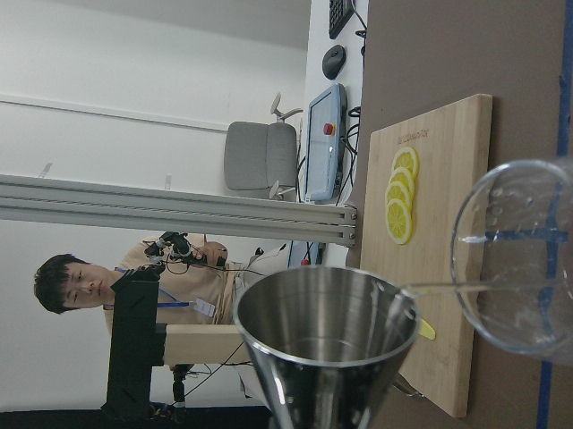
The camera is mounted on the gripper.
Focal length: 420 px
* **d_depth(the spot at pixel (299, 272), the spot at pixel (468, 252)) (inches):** 2.7
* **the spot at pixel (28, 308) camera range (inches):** 89.1
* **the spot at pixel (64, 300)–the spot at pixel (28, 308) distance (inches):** 37.2
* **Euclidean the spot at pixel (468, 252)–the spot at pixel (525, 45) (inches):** 12.7
